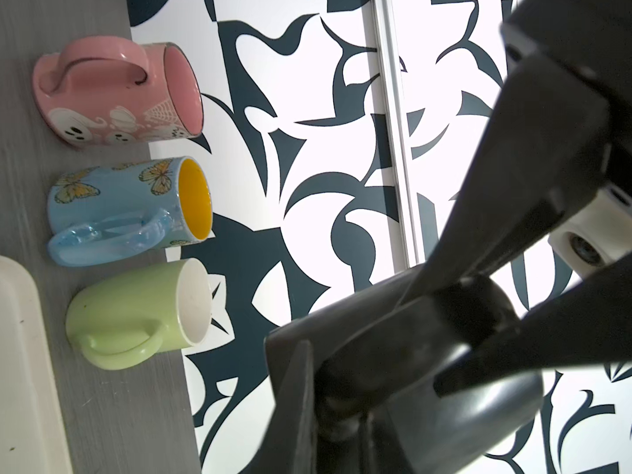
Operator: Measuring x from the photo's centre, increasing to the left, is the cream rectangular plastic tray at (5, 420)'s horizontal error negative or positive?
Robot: positive
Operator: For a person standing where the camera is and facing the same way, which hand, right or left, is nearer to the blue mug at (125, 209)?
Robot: left
